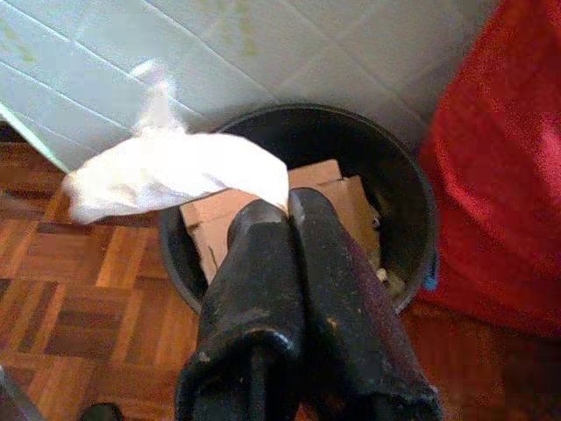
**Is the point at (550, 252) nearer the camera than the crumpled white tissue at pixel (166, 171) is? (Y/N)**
N

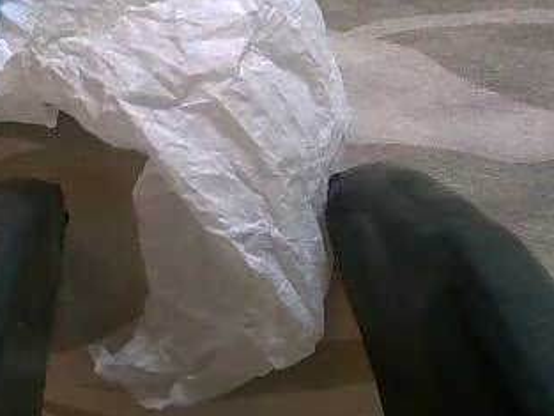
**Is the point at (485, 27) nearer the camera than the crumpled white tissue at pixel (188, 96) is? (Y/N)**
N

